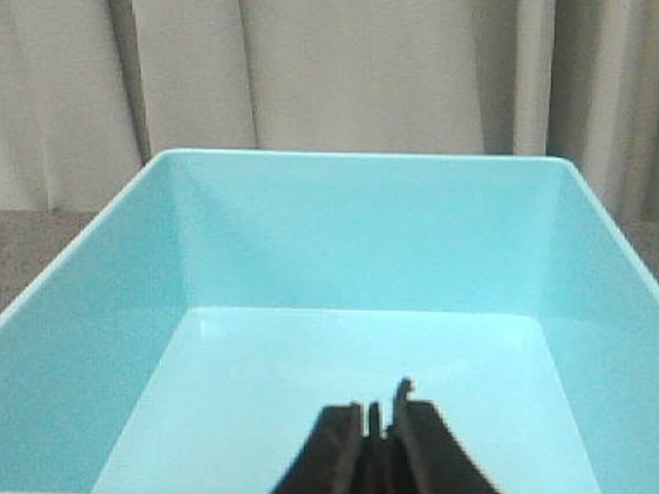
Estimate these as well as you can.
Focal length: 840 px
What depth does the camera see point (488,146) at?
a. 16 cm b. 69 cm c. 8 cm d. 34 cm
b
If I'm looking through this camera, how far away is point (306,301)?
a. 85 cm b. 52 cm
b
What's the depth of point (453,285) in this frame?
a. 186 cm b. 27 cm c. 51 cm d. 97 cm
c
